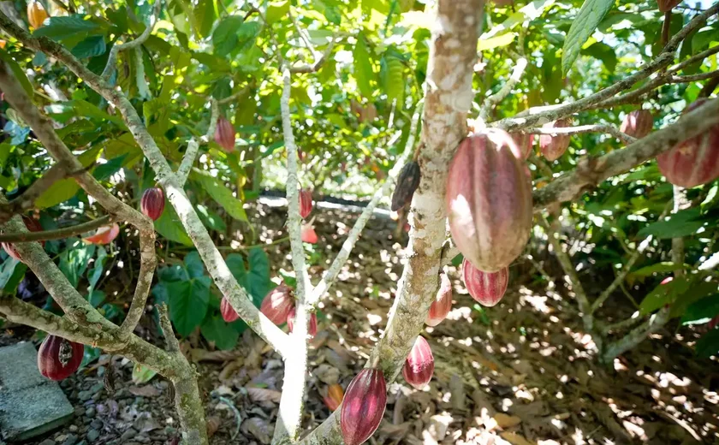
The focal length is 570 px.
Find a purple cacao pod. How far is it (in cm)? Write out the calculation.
Pixel: (489, 199)
Edges: (485, 131), (492, 271)
Size in the image = sqrt((492 - 485)^2 + (271 - 131)^2) = 140 px
Physical size: about 19.1 cm
Distance from the camera = focal length * physical size / size in the image = 570 * 19.1 / 140 = 77.8 cm
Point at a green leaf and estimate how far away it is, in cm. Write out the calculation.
Pixel: (188, 303)
Edges: (181, 335), (195, 278)
Size in the image = sqrt((195 - 181)^2 + (335 - 278)^2) = 59 px
Physical size: about 22.7 cm
Distance from the camera = focal length * physical size / size in the image = 570 * 22.7 / 59 = 219.3 cm
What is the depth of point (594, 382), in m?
2.934
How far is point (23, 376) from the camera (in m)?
2.158
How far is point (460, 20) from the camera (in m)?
0.735
